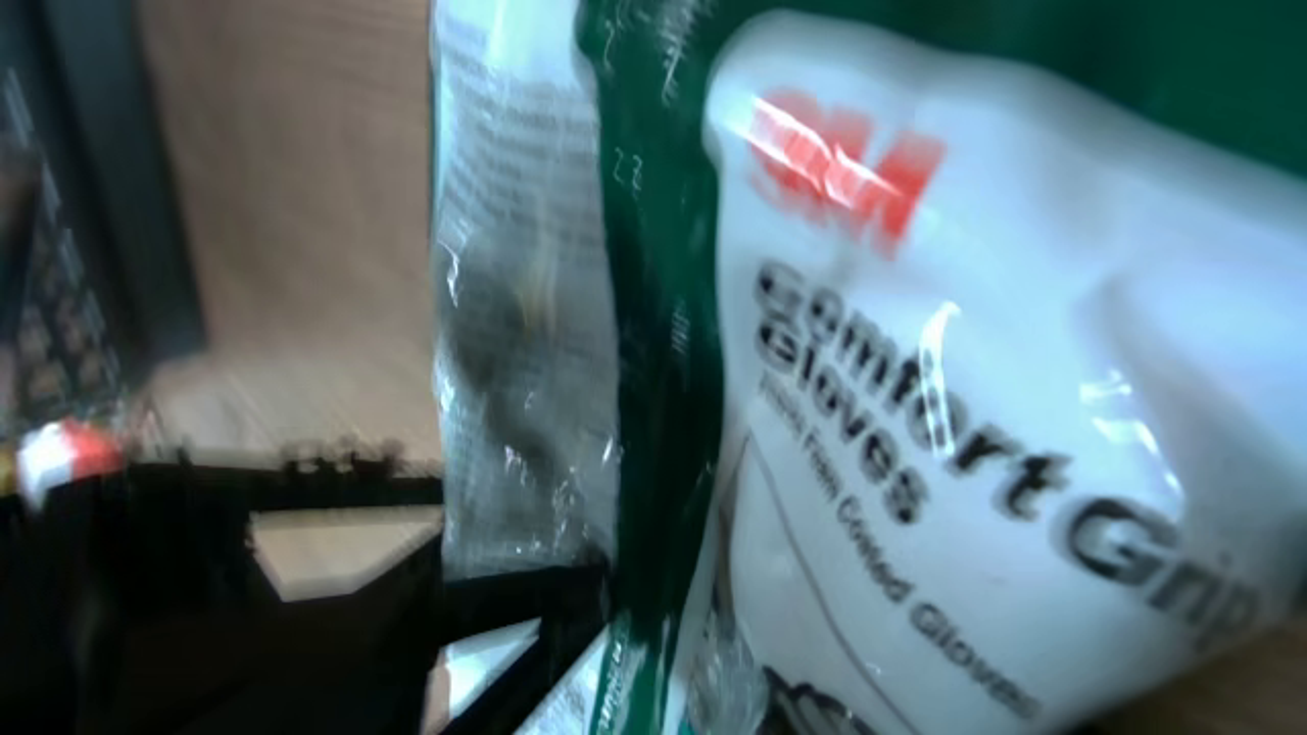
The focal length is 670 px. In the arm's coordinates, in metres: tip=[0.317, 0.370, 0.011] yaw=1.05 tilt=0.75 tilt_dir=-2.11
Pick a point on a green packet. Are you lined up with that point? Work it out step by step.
Green packet: at (954, 197)
Spot straight below the gripper: (715, 555)
Gap right in the picture ~ 0.025 m
Gap up in the picture ~ 0.058 m
Picture right, in the arm's axes = (cos(yaw), sin(yaw)) = (cos(1.05), sin(1.05)) = (0.498, 0.867)
Picture up, in the arm's axes = (-sin(yaw), cos(yaw)) = (-0.867, 0.498)
Move = gap right * picture right + gap up * picture up = 0.025 * (0.498, 0.867) + 0.058 * (-0.867, 0.498) = (-0.038, 0.051) m
Goal = tip + move = (0.317, 0.370) + (-0.038, 0.051) = (0.279, 0.421) m
Distance to move = sqrt((-0.038)**2 + 0.051**2) = 0.064 m
Lined up (within 0.02 m)? 0.064 >= 0.02, so no
